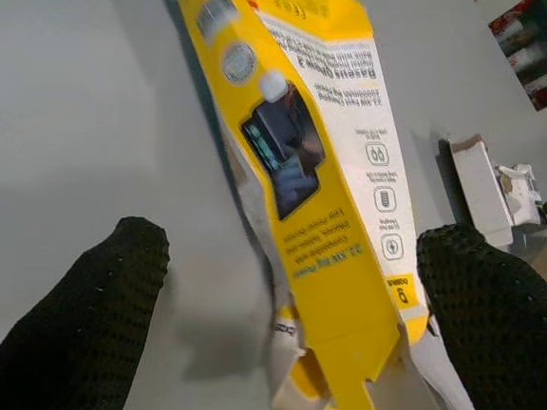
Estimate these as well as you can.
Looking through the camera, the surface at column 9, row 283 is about 10 centimetres away.
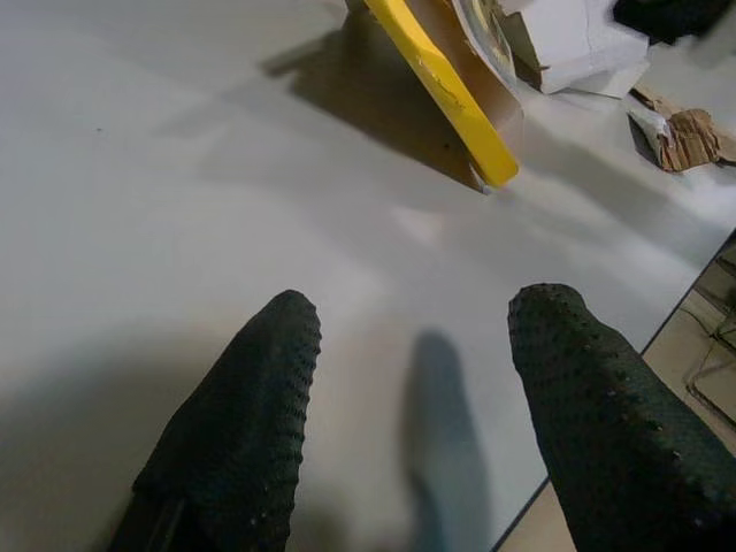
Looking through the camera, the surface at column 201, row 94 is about 17 centimetres away.
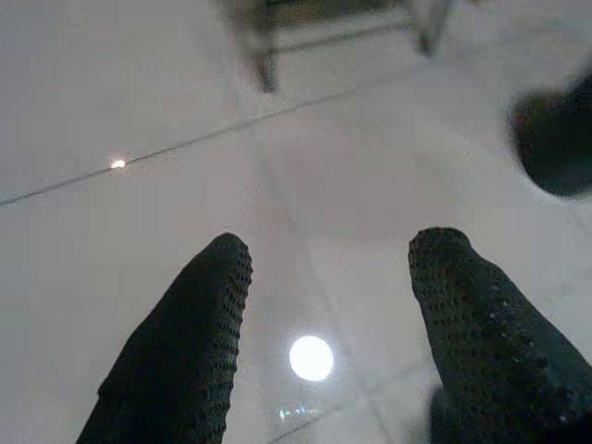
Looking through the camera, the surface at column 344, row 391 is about 65 centimetres away.
